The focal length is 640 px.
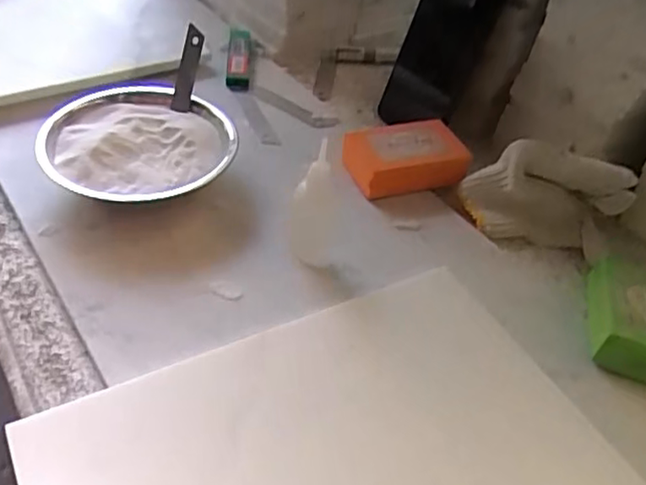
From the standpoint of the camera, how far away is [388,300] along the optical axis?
0.434 metres

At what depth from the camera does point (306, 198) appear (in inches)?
17.59

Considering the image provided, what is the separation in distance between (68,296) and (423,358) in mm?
241

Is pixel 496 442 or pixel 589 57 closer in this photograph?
pixel 496 442

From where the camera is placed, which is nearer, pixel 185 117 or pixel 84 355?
pixel 84 355

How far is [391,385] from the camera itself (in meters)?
0.382

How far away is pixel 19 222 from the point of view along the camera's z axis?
0.477 meters

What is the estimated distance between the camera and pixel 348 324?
0.417 meters

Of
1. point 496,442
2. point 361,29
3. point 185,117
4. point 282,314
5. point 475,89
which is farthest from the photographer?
point 361,29

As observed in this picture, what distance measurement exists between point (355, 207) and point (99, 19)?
1.373 feet

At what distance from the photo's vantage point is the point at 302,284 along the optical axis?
0.447 metres

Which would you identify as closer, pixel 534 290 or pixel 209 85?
pixel 534 290

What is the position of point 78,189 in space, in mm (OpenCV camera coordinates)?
(-177, -38, 454)

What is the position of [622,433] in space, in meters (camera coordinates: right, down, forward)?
(0.182, 0.117, 0.393)

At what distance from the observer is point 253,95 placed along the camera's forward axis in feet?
2.116

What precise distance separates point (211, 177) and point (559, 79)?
0.290 meters

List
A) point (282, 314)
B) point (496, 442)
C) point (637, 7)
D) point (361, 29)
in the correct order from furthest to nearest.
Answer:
point (361, 29) → point (637, 7) → point (282, 314) → point (496, 442)

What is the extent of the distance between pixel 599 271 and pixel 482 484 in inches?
8.06

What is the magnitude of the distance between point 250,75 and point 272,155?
0.399 ft

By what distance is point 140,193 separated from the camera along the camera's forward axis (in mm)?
460

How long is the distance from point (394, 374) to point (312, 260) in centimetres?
11.3

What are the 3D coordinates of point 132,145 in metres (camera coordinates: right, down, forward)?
(-0.150, -0.076, 0.497)

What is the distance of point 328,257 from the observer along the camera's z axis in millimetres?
463
